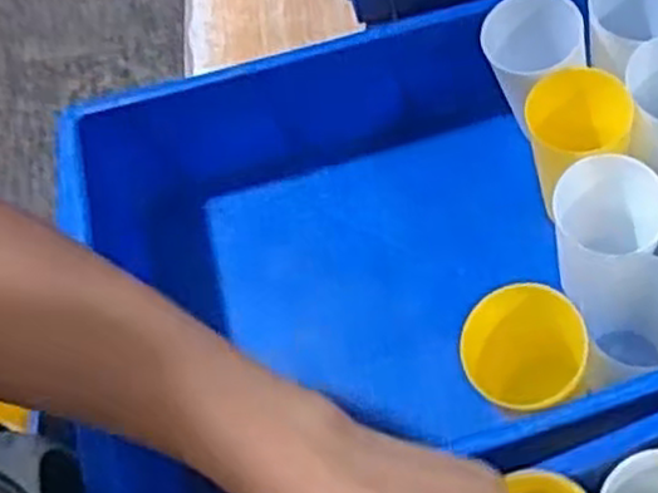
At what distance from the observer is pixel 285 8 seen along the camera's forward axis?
71.0 centimetres

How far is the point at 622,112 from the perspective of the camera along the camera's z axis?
0.541 metres

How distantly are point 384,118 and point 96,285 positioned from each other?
298mm

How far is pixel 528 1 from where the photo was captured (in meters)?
0.544

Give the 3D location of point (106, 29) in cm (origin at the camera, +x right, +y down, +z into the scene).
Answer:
(-38.6, -39.2, 169.4)

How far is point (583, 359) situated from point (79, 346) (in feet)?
0.773

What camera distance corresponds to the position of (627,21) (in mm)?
556

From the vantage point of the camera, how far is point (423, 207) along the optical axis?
2.013ft

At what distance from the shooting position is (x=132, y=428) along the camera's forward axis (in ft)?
1.240

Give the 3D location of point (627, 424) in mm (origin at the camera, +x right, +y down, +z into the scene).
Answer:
(145, 88, 429)

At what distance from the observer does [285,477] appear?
362 mm

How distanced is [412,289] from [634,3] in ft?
0.783

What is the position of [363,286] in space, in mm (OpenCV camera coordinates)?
(25, 26, 600)

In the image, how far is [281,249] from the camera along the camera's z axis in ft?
2.037

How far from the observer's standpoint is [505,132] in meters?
0.613

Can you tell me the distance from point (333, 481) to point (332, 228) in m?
0.278
